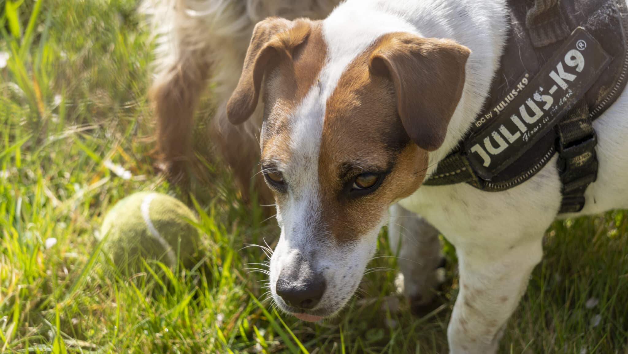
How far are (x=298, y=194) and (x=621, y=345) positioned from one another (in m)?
1.60

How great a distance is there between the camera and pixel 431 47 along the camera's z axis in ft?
5.73

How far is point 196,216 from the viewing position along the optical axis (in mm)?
3188

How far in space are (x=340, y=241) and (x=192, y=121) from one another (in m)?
1.68

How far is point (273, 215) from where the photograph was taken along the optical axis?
8.69ft

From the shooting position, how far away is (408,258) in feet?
9.43

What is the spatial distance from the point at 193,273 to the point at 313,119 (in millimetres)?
1343

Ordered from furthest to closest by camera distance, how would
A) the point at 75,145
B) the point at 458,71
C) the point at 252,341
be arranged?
the point at 75,145 → the point at 252,341 → the point at 458,71

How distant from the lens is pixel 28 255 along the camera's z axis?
110 inches

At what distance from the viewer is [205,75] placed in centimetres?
316

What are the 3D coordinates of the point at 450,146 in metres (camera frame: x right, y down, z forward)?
(0.44, -0.10, 1.99)

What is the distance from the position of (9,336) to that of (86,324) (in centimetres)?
30

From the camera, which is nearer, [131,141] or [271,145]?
[271,145]

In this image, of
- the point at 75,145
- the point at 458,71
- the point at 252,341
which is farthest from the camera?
the point at 75,145

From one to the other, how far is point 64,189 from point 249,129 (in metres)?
1.24

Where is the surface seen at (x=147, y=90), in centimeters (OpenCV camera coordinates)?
(-102, -53, 379)

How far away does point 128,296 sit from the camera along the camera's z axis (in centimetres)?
256

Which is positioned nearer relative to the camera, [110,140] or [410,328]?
[410,328]

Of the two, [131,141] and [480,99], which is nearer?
[480,99]

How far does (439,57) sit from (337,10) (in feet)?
1.59

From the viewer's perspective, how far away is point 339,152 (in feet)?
5.75

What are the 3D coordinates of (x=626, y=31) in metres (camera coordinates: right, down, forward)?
(0.98, -0.45, 1.94)

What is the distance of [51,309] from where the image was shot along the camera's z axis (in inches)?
105
